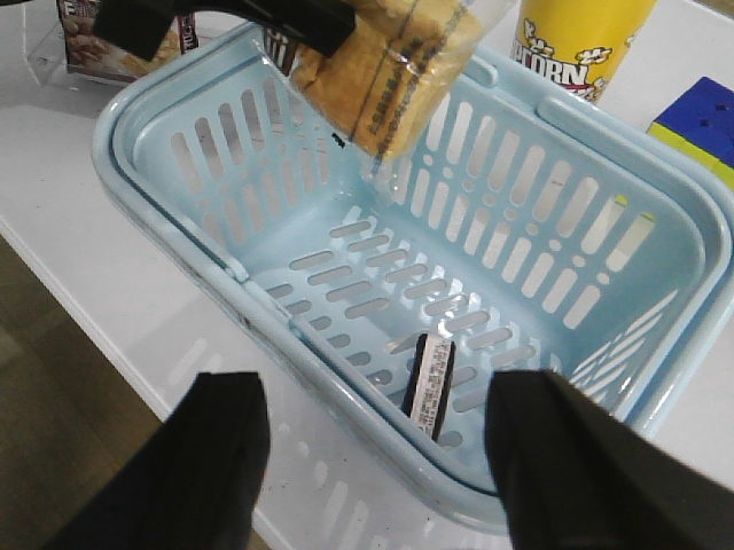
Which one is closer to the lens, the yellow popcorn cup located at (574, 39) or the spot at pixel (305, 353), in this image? spot at pixel (305, 353)
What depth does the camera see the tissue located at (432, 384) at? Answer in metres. 0.366
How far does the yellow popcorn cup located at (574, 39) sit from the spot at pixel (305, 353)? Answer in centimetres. 37.3
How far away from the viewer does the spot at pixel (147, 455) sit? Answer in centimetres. 8.5
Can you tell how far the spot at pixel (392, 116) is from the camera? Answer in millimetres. 296
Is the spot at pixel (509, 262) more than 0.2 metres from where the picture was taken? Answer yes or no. Yes
